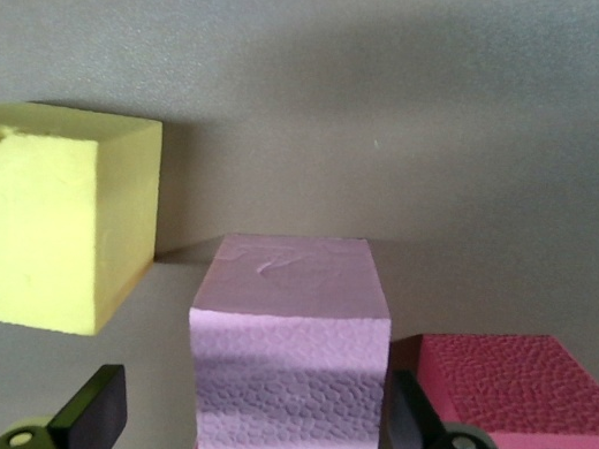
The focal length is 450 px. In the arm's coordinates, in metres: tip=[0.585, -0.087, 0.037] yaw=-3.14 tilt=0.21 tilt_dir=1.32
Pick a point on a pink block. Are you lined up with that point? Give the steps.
Pink block: at (290, 345)
Spot straight below the gripper: (257, 392)
Gap right in the image ≈ 0.014 m
Gap up in the image ≈ 0.033 m
Image right, in the arm's axes = (cos(yaw), sin(yaw)) = (cos(-3.14), sin(-3.14)) = (-1.000, -0.002)
Image up, in the arm's axes = (-sin(yaw), cos(yaw)) = (0.002, -1.000)
Move = gap right × image right + gap up × image up = 0.014 × (-1.000, -0.002) + 0.033 × (0.002, -1.000) = (-0.014, -0.033) m
Target = tip + move = (0.585, -0.087) + (-0.014, -0.033) = (0.571, -0.120) m
Length of the move = √((-0.014)² + (-0.033)²) = 0.036 m
Lined up (within 0.02 m)? 0.036 ≥ 0.02, so no
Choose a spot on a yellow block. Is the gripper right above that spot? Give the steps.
Yellow block: at (30, 219)
Spot straight below the gripper: (257, 392)
Gap right in the image ≈ -0.062 m
Gap up in the image ≈ 0.072 m
Image right, in the arm's axes = (cos(yaw), sin(yaw)) = (cos(-3.14), sin(-3.14)) = (-1.000, -0.002)
Image up, in the arm's axes = (-sin(yaw), cos(yaw)) = (0.002, -1.000)
Move = gap right × image right + gap up × image up = -0.062 × (-1.000, -0.002) + 0.072 × (0.002, -1.000) = (0.062, -0.072) m
Target = tip + move = (0.585, -0.087) + (0.062, -0.072) = (0.647, -0.159) m
Length of the move = √(0.062² + (-0.072)²) = 0.095 m
Lined up (within 0.02 m)? 0.095 ≥ 0.02, so no
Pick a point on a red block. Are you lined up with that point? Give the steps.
Red block: at (523, 392)
Spot straight below the gripper: (257, 392)
Gap right in the image ≈ 0.099 m
Gap up in the image ≈ -0.002 m
Image right, in the arm's axes = (cos(yaw), sin(yaw)) = (cos(-3.14), sin(-3.14)) = (-1.000, -0.002)
Image up, in the arm's axes = (-sin(yaw), cos(yaw)) = (0.002, -1.000)
Move = gap right × image right + gap up × image up = 0.099 × (-1.000, -0.002) + (-0.002) × (0.002, -1.000) = (-0.099, 0.002) m
Target = tip + move = (0.585, -0.087) + (-0.099, 0.002) = (0.486, -0.085) m
Length of the move = √((-0.099)² + 0.002²) = 0.099 m
Lined up (within 0.02 m)? 0.099 ≥ 0.02, so no
